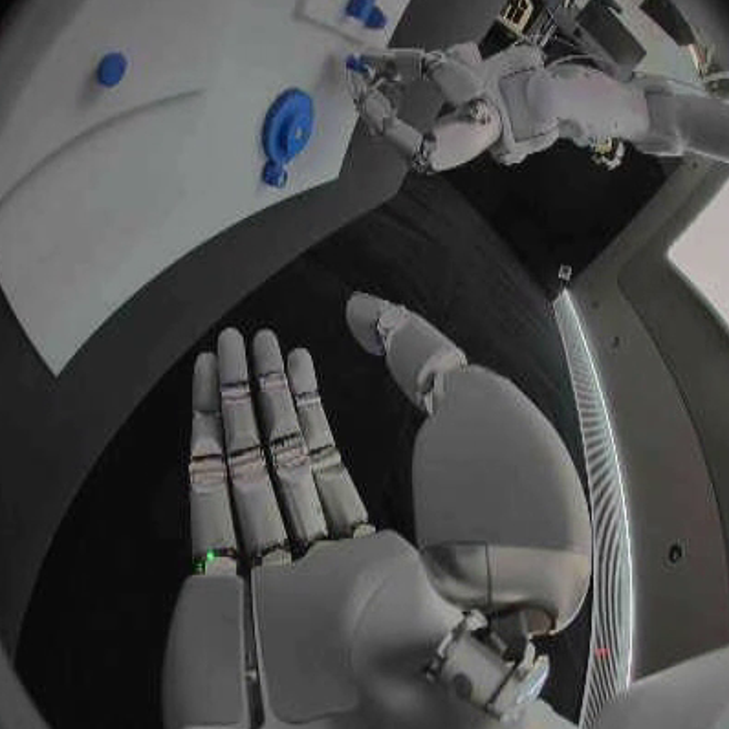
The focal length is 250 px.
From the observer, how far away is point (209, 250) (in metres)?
0.207

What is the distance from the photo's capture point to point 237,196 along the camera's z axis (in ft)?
0.632

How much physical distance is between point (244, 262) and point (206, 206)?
10.7 centimetres

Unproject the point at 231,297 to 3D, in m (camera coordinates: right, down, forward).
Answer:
(-0.167, -0.070, 0.283)

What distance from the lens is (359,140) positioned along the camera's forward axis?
33.2 cm

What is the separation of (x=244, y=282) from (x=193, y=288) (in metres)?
0.087

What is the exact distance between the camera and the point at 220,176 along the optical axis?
0.162 meters

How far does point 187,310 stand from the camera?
217 mm

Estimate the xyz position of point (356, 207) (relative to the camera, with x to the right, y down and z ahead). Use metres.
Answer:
(-0.020, -0.277, 0.504)

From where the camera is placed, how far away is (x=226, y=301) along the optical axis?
0.275 m

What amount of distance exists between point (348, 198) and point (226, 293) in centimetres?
29.0

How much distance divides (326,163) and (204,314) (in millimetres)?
220

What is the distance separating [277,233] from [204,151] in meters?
0.169

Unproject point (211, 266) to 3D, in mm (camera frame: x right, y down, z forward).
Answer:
(-158, -84, 221)

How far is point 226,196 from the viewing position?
0.180m

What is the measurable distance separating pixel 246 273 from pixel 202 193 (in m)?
0.134

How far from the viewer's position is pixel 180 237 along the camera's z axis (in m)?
0.157

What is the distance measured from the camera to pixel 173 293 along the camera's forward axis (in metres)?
0.186
